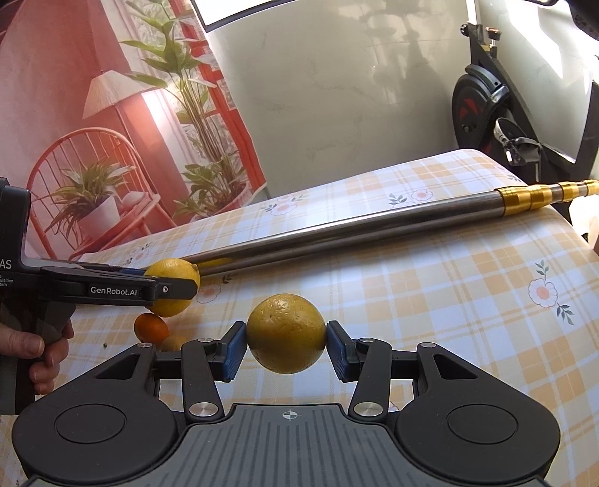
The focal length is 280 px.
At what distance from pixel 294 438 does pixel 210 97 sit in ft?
3.79

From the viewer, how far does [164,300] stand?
0.728 feet

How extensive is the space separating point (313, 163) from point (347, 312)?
1.22 m

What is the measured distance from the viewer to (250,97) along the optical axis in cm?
111.7

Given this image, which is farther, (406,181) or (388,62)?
(388,62)

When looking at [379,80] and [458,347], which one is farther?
[379,80]

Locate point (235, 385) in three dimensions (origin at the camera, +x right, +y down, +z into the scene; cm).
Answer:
(-4.1, 9.6, 20.1)

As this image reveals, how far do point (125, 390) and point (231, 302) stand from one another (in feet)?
0.72

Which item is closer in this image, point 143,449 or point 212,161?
point 143,449

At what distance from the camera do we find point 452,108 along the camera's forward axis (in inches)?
37.33

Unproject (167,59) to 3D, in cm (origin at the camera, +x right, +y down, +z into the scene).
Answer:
(-43.4, -72.8, 74.0)

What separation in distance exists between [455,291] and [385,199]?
166 mm

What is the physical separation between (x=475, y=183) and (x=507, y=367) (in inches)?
9.69

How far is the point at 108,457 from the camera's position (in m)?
0.04

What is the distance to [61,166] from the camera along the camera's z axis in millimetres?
571

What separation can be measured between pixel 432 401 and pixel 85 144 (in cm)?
93.0

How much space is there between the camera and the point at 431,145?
1.19 metres

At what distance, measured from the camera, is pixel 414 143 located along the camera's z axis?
1203mm

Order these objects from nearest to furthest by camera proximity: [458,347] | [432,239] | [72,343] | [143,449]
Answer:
[143,449] → [458,347] → [432,239] → [72,343]

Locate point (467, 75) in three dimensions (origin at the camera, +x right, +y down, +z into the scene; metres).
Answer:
(0.677, -0.705, 0.713)

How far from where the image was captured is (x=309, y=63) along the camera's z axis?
3.309 feet

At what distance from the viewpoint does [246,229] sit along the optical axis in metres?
0.38

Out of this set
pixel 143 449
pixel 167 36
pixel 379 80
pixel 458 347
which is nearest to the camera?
pixel 143 449
